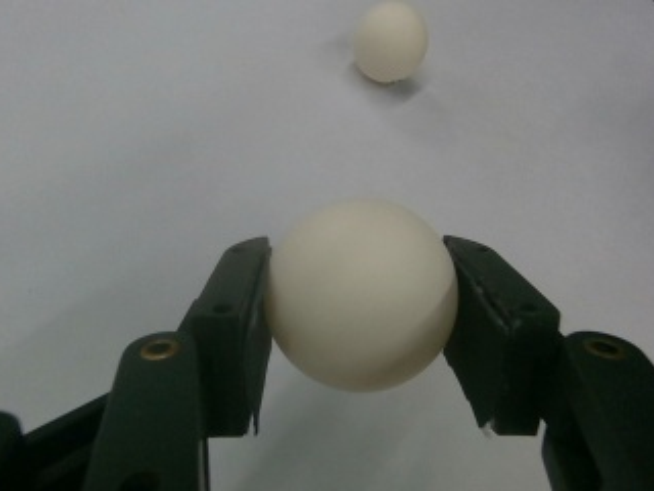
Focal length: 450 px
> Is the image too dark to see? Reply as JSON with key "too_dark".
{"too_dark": false}
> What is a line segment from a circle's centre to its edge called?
It is called a radius.
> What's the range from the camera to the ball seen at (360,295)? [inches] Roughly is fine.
3
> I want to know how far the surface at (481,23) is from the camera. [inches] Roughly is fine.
12
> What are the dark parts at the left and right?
They are the fingers of a gripper.
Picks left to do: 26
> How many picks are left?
26 picks
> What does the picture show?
A dark gripper holds a cream-white ball above a pale surface, with another similar ball resting further away.
